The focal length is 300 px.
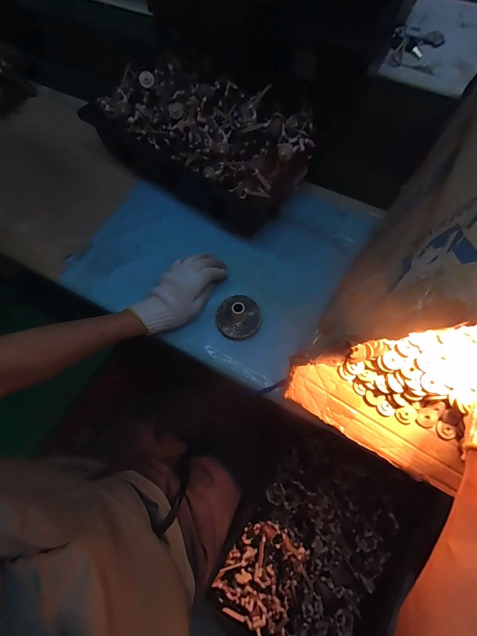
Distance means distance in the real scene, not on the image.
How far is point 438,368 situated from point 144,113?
667 mm

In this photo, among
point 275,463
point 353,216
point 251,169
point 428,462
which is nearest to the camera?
point 428,462

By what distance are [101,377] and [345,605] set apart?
68.5cm

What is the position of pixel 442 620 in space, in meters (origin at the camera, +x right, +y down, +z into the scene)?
(0.166, 0.246, 0.241)

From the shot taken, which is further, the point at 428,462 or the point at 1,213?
the point at 1,213

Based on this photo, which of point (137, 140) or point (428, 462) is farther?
point (137, 140)

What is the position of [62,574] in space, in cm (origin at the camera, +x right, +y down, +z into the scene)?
(-13.7, 20.0, 23.1)

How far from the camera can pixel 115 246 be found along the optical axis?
0.58 meters

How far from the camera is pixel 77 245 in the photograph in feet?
1.93

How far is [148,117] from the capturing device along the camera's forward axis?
56.4 cm

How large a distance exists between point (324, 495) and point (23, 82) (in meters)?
1.18

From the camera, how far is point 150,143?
0.55 metres

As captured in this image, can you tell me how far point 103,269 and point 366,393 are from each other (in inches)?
20.24

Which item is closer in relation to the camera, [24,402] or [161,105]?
[161,105]

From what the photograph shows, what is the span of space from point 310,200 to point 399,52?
1.820 feet

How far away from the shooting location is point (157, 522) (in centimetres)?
46.8

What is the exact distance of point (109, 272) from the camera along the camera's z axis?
56.7cm

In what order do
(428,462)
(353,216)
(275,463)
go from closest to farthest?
(428,462) < (353,216) < (275,463)

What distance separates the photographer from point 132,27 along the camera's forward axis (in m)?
0.91

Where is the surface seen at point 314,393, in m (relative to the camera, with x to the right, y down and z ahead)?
(0.118, 0.117, 0.460)

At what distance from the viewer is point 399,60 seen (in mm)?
757

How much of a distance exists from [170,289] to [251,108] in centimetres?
35.9

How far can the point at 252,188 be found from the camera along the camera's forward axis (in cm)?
51.3
